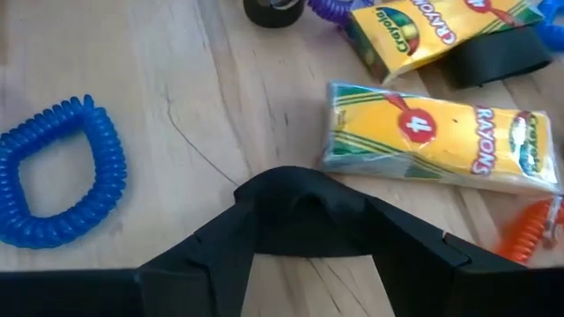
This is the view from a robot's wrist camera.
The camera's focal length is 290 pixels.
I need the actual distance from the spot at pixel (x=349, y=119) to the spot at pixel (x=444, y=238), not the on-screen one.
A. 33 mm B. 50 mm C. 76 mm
B

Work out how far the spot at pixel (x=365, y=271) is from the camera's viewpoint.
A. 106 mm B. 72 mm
A

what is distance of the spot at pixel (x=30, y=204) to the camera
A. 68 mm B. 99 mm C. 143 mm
B

